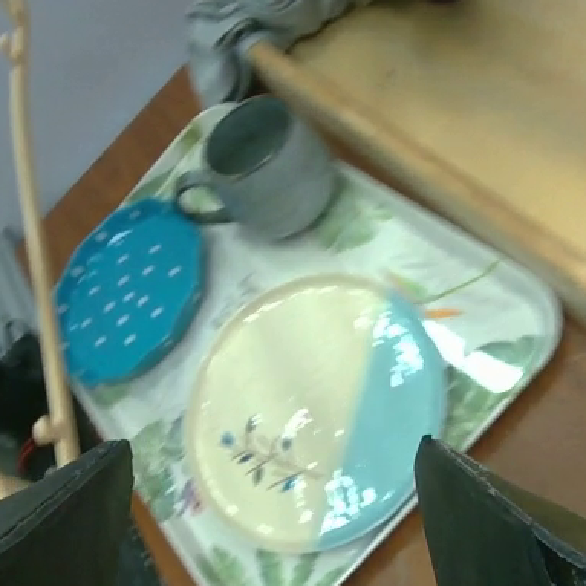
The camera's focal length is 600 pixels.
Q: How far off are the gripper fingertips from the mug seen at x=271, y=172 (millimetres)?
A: Approx. 333 mm
